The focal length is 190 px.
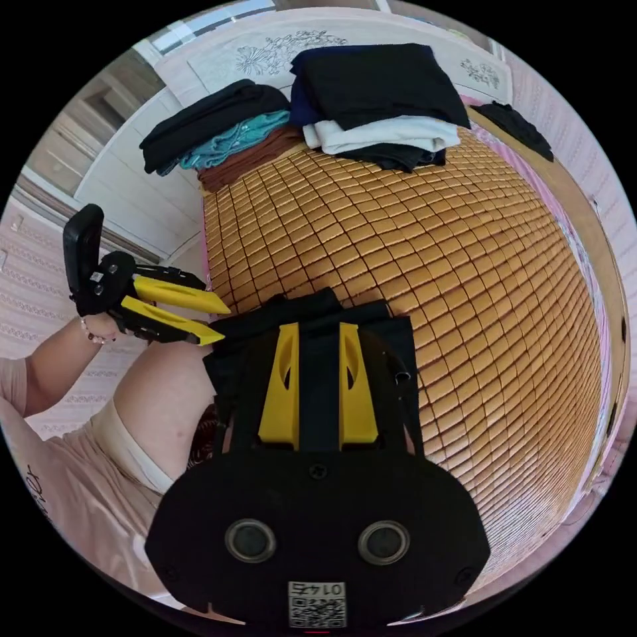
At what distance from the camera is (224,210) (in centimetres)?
34.3

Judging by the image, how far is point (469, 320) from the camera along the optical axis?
0.729ft

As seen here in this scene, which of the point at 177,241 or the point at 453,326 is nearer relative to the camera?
the point at 453,326

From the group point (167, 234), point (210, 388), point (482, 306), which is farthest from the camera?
point (167, 234)

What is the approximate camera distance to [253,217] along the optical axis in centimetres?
31.7

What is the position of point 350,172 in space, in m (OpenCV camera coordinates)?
(0.061, -0.307, 0.300)

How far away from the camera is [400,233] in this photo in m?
0.258

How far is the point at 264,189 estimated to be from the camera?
0.330m

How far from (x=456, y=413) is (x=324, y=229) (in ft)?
1.141

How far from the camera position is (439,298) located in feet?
0.765

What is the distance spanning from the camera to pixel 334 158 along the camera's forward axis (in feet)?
1.032

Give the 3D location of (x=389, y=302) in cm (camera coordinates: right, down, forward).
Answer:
(9.5, -3.0, 24.4)

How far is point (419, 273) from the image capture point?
0.243m

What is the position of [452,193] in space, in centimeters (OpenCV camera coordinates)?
(25.9, -25.5, 25.2)

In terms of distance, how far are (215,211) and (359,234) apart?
1.126 ft

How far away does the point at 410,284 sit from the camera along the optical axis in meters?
0.242

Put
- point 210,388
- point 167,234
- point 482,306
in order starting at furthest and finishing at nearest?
point 167,234 → point 210,388 → point 482,306

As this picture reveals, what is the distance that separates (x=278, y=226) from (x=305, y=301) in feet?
0.514

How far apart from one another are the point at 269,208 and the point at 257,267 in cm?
12.9

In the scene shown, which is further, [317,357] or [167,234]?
[167,234]

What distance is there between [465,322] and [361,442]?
0.860ft
